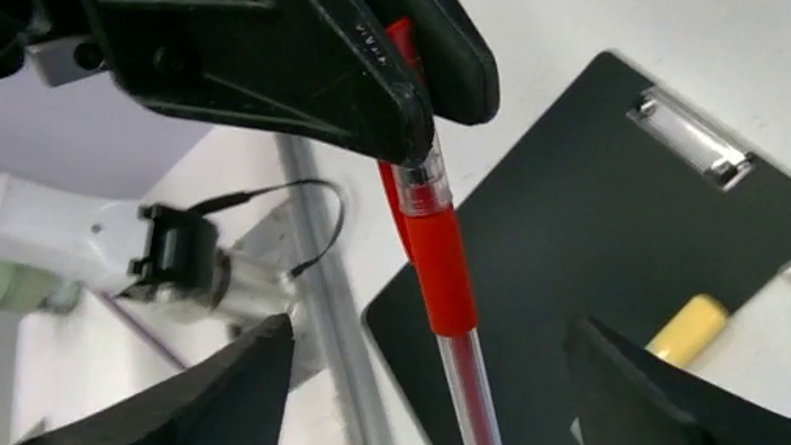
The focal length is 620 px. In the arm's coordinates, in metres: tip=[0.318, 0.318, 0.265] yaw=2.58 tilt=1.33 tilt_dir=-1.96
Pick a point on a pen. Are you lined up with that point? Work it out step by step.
Pen: at (452, 325)
Spot straight below the gripper: (709, 434)
Offset right in the image: about 0.019 m (measured parallel to the ground, though from here the point appears left of the landing spot)
Offset up in the image: about -0.006 m (measured parallel to the ground, though from here the point appears above the landing spot)
Image right, in the arm's axes = (cos(yaw), sin(yaw)) = (cos(2.58), sin(2.58)) = (-0.846, 0.533)
Image up, in the arm's axes = (-sin(yaw), cos(yaw)) = (-0.533, -0.846)
Move = offset right * image right + offset up * image up = 0.019 * (-0.846, 0.533) + (-0.006) * (-0.533, -0.846) = (-0.013, 0.015) m
Goal = tip + move = (0.318, 0.318) + (-0.013, 0.015) = (0.305, 0.333) m
Distance to move = sqrt((-0.013)^2 + 0.015^2) = 0.01985 m
Lined up (within 0.02 m)? 0.01985 < 0.02, so yes
